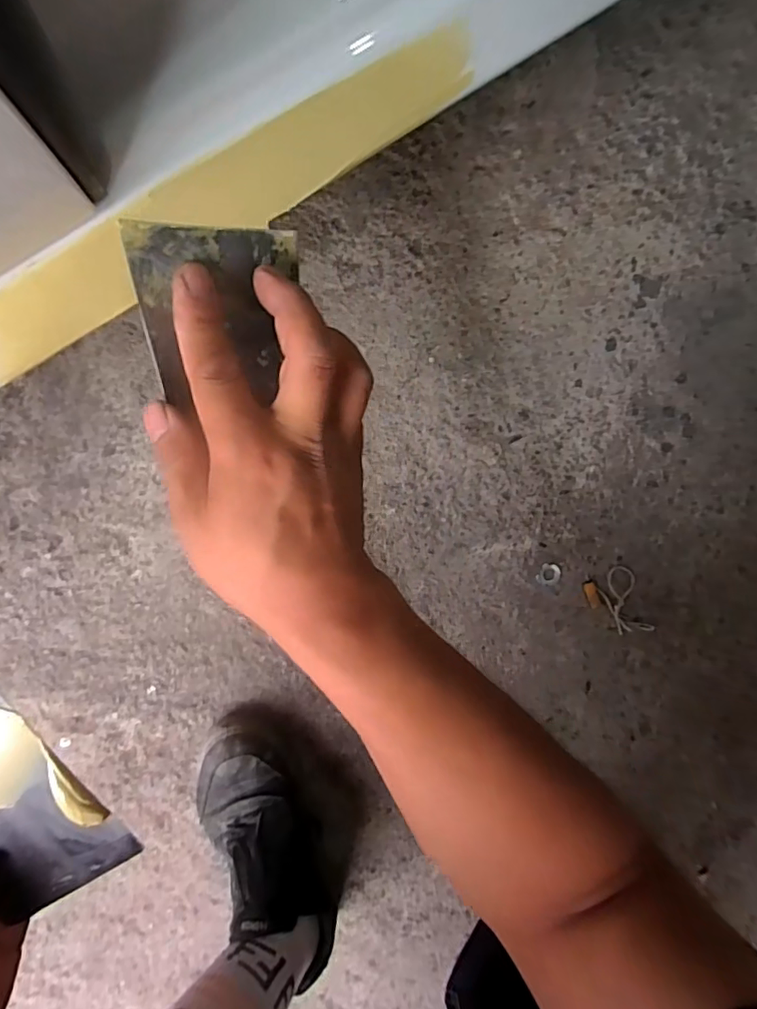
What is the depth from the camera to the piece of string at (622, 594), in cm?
52.8
